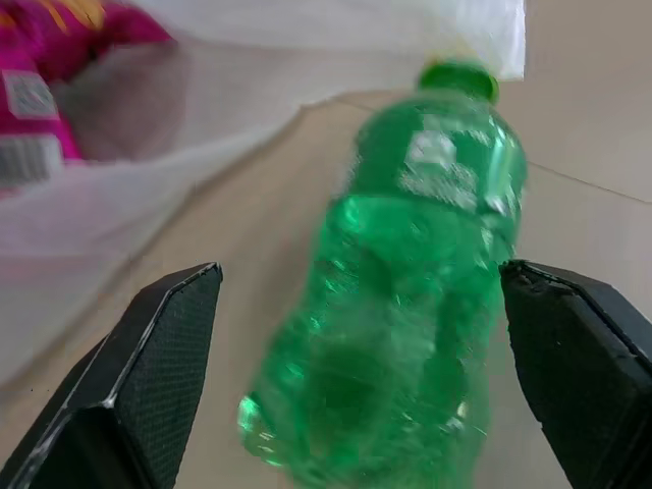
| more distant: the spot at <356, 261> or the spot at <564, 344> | spot at <356, 261> |
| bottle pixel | <409, 294> |
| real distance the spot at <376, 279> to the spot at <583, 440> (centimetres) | 5.3 |
